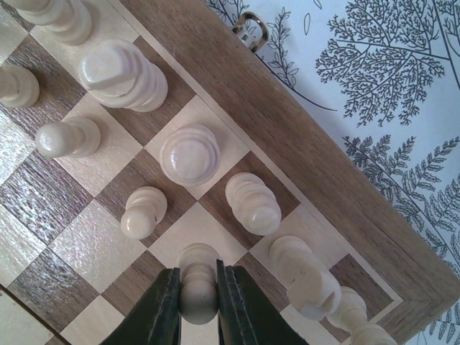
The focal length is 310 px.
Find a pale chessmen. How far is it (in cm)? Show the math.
Position in the image: (124, 80)
Endpoints: (100, 102), (145, 57)
Span in pixels = √((145 − 100)² + (102 − 57)²) = 64 px
Physical span ≈ 1.6 cm
Depth = focal length × physical span / span in pixels = 310 × 1.6 / 64 = 7.8 cm
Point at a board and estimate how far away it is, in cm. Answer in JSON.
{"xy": [14, 251], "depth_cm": 13.1}
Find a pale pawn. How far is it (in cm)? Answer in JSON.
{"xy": [67, 138], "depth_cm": 9.9}
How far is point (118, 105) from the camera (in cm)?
7.8
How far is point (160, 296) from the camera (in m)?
0.07
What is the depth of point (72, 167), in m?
0.12
